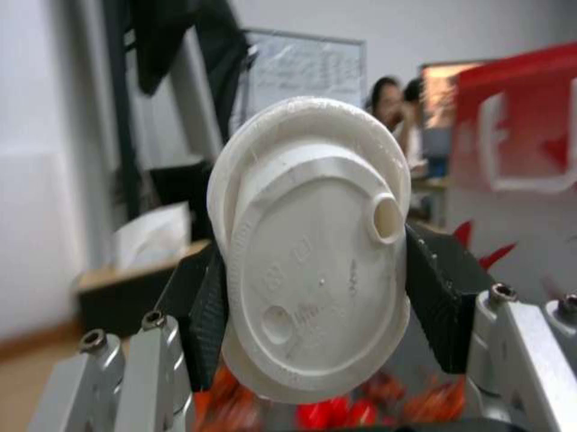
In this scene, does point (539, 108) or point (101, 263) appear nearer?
point (539, 108)

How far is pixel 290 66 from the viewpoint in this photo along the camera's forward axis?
2.550 m

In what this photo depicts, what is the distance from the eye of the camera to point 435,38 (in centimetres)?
329.1

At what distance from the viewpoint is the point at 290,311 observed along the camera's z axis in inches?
4.03

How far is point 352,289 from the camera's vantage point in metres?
0.103

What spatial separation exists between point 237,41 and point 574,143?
109.6 centimetres

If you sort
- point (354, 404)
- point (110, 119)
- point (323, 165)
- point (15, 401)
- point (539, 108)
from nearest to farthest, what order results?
point (323, 165) → point (354, 404) → point (15, 401) → point (539, 108) → point (110, 119)

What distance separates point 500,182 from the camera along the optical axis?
1.595 feet

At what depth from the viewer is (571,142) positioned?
15.31 inches

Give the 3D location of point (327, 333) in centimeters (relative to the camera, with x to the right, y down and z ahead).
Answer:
(1.5, 3.0, 10.5)

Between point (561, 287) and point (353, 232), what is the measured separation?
0.494 metres

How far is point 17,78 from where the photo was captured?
44.9cm

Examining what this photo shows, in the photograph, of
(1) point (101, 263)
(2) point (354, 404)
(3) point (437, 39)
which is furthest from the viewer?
(3) point (437, 39)

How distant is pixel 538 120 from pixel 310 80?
2396mm

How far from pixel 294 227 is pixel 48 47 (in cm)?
56.1

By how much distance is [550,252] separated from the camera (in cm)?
42.6

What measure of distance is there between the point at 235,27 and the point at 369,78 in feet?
7.052

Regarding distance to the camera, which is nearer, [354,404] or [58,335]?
[354,404]

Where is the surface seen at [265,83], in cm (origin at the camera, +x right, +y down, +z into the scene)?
(-17.3, -86.8, 247.4)

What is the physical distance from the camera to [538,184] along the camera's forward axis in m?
0.431

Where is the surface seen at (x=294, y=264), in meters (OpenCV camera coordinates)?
(0.003, 0.011, 0.099)

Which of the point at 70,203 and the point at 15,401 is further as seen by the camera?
the point at 70,203

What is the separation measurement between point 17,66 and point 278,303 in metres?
0.572
